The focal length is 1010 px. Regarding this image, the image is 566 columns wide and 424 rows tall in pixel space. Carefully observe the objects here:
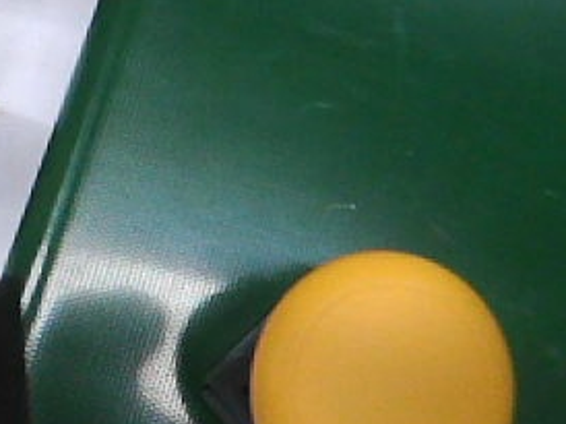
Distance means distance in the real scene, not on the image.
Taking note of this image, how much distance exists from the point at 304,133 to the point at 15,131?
0.097 metres

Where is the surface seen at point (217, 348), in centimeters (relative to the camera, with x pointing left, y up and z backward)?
(1.4, -2.8, -21.8)

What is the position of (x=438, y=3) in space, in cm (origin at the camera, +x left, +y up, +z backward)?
(-3.7, 4.9, -23.3)

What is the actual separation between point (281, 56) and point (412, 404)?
97mm

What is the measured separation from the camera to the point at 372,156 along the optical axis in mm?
227

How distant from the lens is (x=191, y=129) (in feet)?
0.725

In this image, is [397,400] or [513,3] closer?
[397,400]

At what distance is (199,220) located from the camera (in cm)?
21.9

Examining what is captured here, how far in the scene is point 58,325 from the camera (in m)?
0.212

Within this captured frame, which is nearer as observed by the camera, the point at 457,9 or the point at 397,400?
the point at 397,400

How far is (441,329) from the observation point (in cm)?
15.7

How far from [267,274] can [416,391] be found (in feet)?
0.232

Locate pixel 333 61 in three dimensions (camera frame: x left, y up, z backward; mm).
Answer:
(-11, 34, -228)

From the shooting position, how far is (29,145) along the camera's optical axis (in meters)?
0.282

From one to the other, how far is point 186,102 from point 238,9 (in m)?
0.024

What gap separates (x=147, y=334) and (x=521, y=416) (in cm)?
8.3

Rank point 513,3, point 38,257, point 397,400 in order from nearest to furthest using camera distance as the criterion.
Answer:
point 397,400 < point 38,257 < point 513,3

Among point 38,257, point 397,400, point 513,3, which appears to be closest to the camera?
point 397,400

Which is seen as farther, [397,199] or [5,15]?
[5,15]

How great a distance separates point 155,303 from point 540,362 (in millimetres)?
86

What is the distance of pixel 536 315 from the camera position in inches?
9.05

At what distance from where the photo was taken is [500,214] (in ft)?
0.757

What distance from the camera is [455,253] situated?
228 mm
